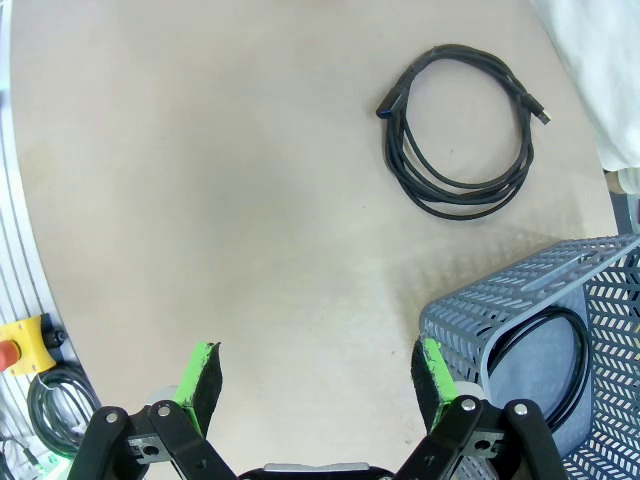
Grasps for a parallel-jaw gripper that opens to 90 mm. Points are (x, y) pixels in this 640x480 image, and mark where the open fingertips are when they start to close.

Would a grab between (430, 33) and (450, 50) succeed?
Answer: No

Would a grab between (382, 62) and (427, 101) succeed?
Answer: Yes

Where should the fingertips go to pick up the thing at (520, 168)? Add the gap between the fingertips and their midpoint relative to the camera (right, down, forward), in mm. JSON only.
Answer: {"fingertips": [[489, 166], [512, 211]], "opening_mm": 48, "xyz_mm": [170, -55, 308]}

